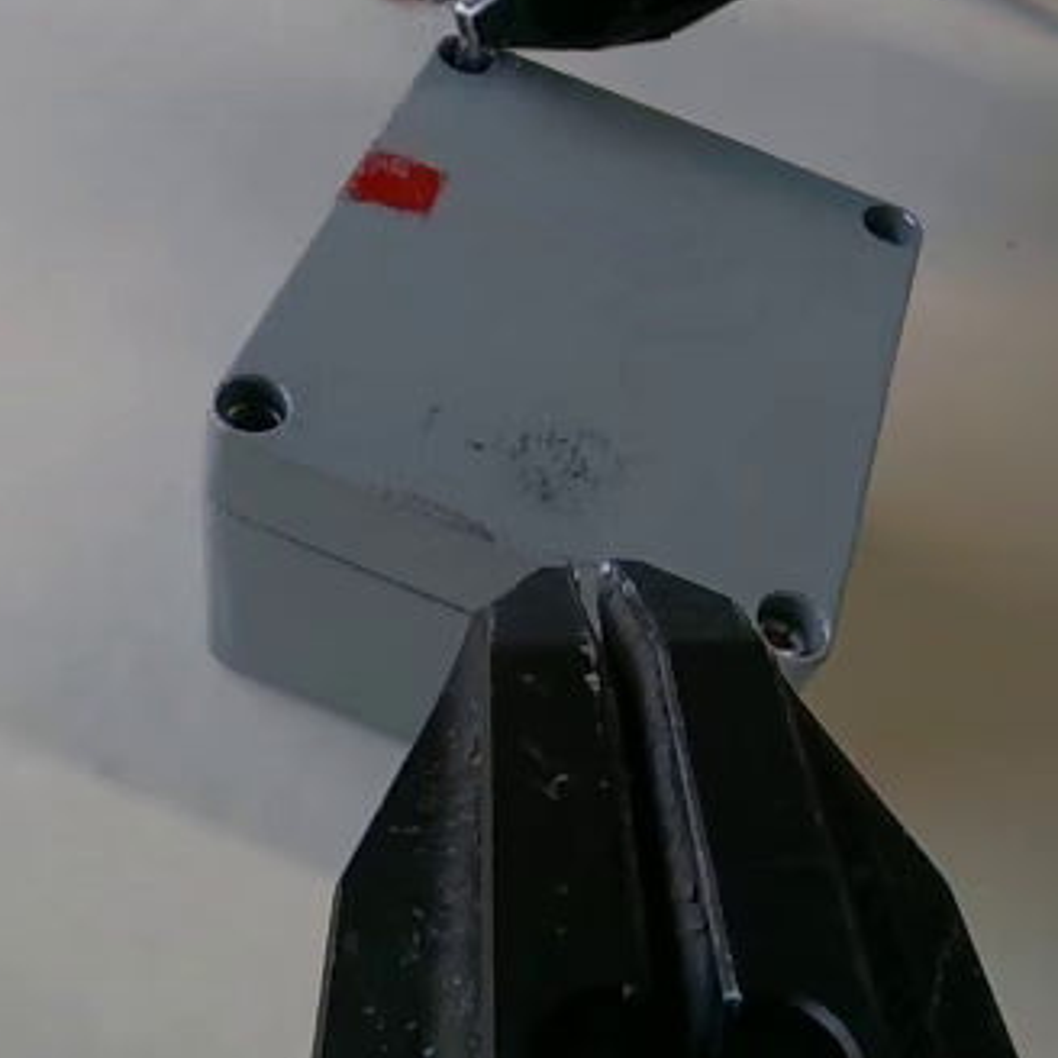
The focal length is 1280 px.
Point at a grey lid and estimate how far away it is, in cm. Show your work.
Pixel: (595, 359)
Opposite edges: (301, 258), (863, 478)
Apparent span = √((863 − 301)² + (478 − 258)²) = 604 px
Actual span ≈ 6.9 cm
Distance from the camera = focal length × actual span ÷ apparent span = 1280 × 6.9 ÷ 604 = 14.6 cm
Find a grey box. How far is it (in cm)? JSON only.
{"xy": [320, 617], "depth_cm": 15.7}
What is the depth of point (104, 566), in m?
0.185
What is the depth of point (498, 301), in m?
0.150
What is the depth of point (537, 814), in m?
0.065
